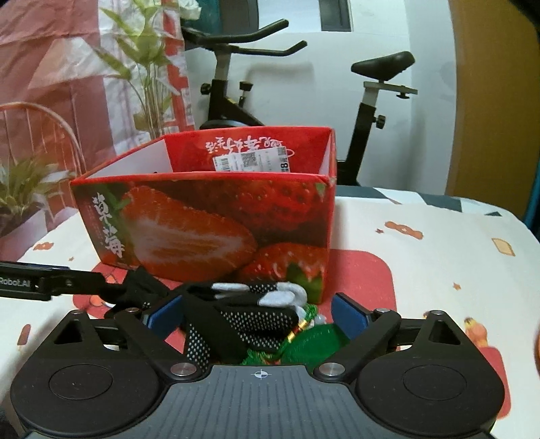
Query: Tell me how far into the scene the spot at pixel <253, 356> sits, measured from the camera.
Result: 7.1 inches
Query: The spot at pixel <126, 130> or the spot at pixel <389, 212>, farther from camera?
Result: the spot at pixel <126, 130>
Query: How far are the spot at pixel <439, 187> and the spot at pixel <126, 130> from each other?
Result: 36.7 inches
